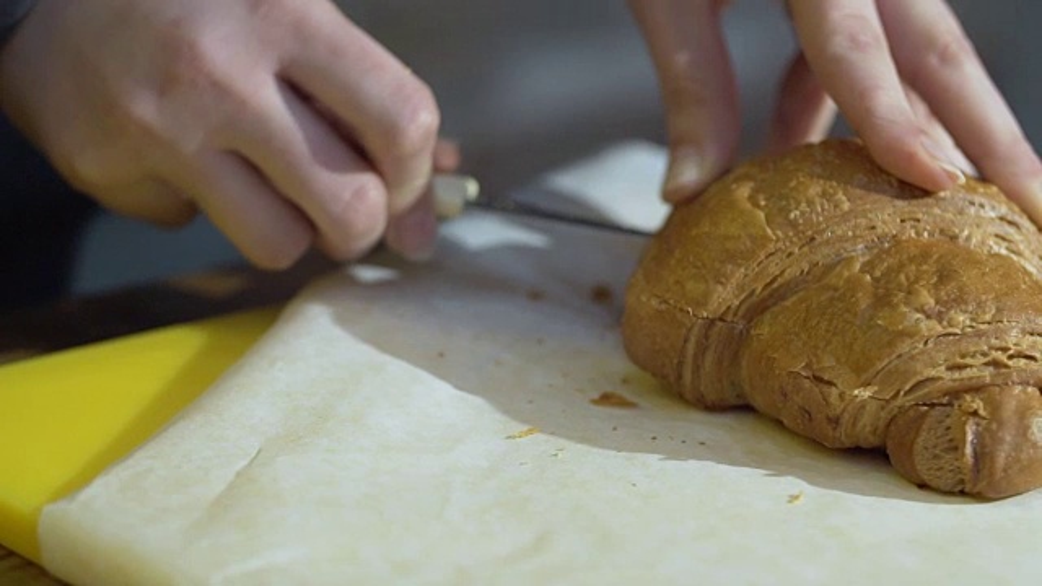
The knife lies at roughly 59.7 centimetres from the camera.
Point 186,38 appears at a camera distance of 51.6 centimetres.
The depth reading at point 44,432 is 48.2 centimetres.
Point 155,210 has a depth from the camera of 56.8 centimetres.
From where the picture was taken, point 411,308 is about 55.9 centimetres away.
